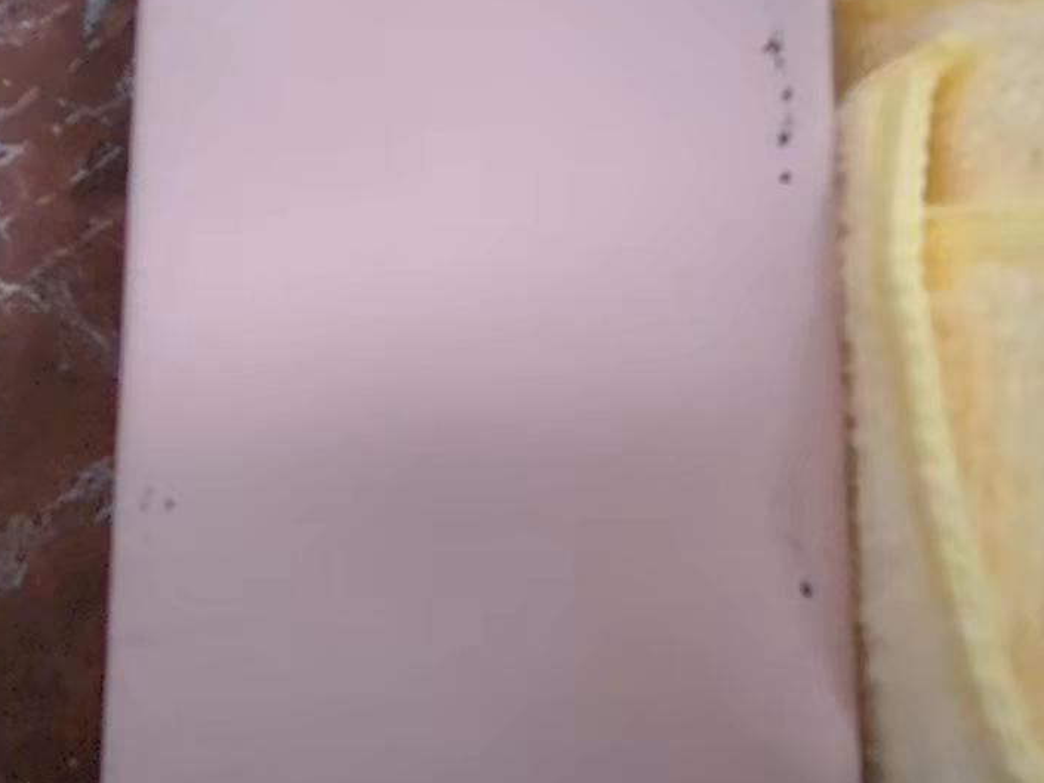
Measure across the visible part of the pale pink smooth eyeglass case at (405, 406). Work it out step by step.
Physical span ≈ 6.6 cm
Edges: (123, 406), (840, 406)
Span in the image = 840 − 123 = 717 px
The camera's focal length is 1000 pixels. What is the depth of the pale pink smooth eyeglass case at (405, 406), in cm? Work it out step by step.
Distance = focal length × physical span / span in the image = 1000 × 6.6 / 717 = 9.2 cm
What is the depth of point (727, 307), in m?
0.09
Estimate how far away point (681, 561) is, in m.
0.09
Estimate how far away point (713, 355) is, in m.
0.09
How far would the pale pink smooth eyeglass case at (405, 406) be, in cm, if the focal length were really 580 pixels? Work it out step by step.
Distance = focal length × physical span / span in the image = 580 × 6.6 / 717 = 5.3 cm
